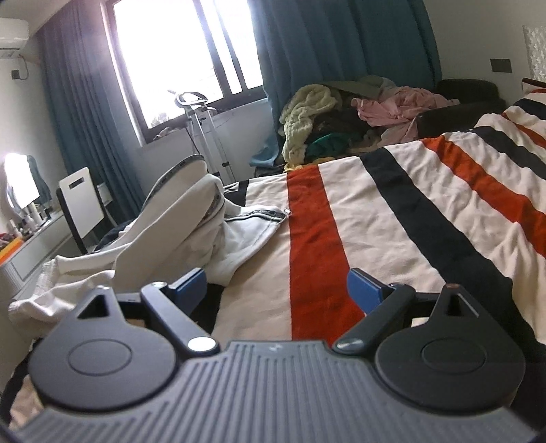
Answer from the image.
Pick the farther one: the point at <419, 24> or the cream blanket at pixel <392, 211>.
the point at <419, 24>

Which has the larger depth value, the point at <348, 184> or the point at <259, 87>?
the point at <259, 87>

Checking: how far is the point at <270, 21> from my camera right now?
about 1.38 m

Which is further into the scene, the point at <191, 244> or the point at <279, 133>?
the point at <279, 133>

Where along the depth axis is the point at <119, 79>, counting from the camera?
about 1.58 m

Tell me how far it is between the cream blanket at pixel <392, 211> and the point at <191, 244>.
about 0.38 m

